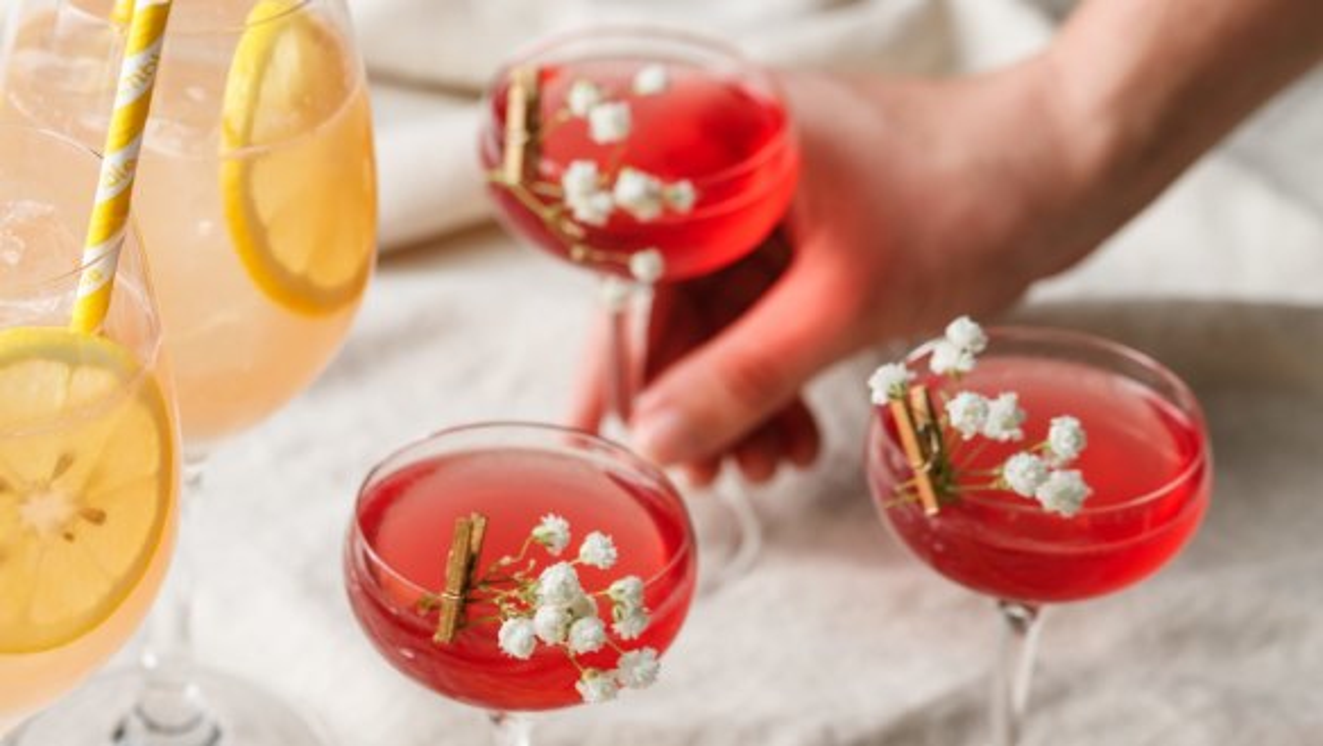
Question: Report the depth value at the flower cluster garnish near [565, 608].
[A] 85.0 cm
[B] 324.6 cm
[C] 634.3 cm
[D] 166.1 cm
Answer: A

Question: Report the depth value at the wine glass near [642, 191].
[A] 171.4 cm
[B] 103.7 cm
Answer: B

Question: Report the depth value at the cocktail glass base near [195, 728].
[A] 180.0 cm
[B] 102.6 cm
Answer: B

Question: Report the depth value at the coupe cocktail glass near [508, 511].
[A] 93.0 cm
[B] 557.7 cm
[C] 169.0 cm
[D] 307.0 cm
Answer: A

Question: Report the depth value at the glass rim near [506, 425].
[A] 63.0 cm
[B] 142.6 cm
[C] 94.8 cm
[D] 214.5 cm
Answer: C

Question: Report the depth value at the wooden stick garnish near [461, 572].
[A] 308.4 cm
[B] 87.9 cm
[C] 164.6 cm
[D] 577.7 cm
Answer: B

